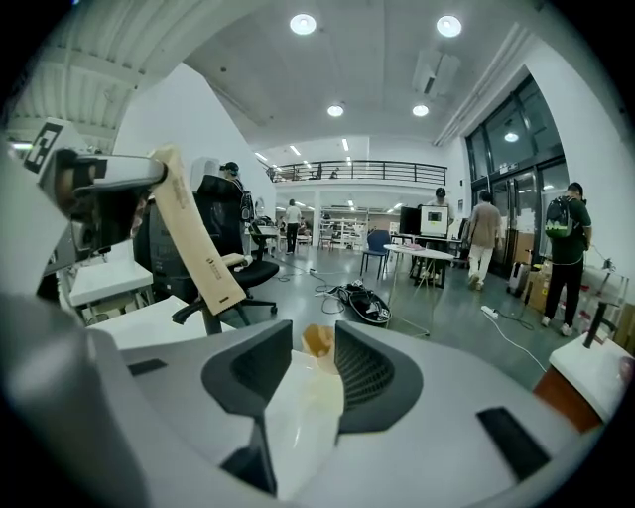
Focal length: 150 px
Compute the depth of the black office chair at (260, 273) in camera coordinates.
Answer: 1.02 m
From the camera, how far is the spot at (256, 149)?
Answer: 6.21 m
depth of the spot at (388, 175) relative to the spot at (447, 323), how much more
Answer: 3.94 m
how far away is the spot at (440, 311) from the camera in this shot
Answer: 1.27 m
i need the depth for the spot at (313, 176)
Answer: 6.02 m
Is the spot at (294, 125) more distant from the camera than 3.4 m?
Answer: yes
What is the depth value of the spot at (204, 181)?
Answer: 0.94 m
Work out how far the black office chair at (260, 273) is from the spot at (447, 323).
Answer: 1.72 m
